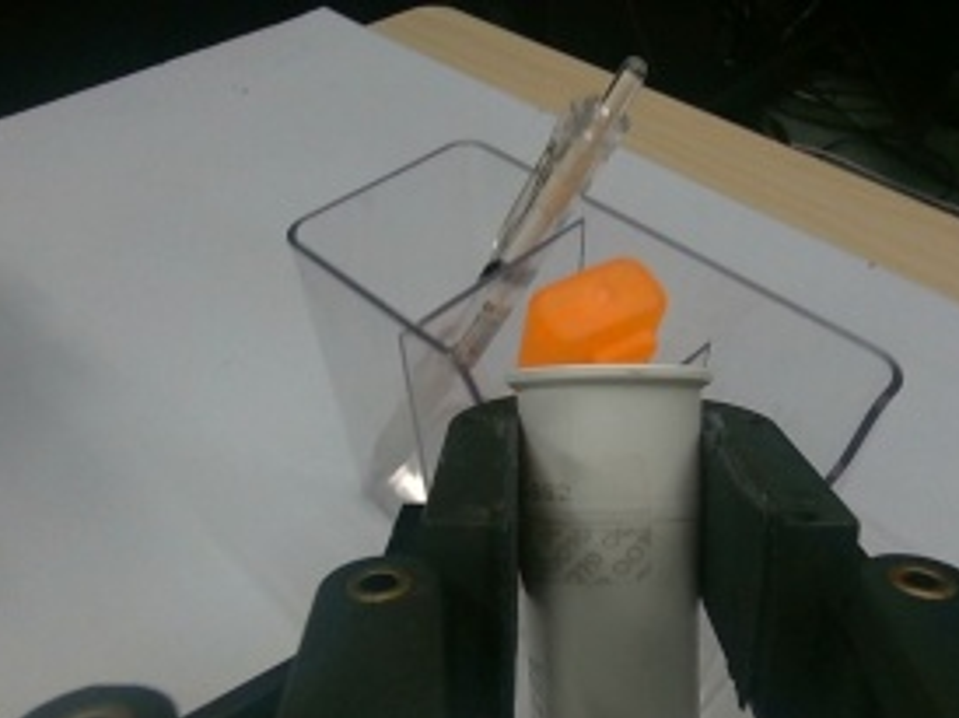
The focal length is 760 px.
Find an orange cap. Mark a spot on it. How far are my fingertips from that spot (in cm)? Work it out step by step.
Where the fingertips would meet: at (601, 463), depth ≈ 11.2 cm
Orange cap: at (596, 309), depth ≈ 13.9 cm
Forward = object depth − fingertip depth = 13.9 − 11.2 = 2.7 cm
Right of the fingertips ≈ 0.1 cm
Down from the fingertips ≈ -2.6 cm
Straight-line distance = √(forward² + right² + down²) = √(2.7² + 0.1² + (-2.6)²) = 3.7 cm
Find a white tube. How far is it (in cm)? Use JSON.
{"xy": [610, 415], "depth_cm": 8.5}
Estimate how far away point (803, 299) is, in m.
0.319
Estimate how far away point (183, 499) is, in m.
0.249
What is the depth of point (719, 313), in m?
0.177
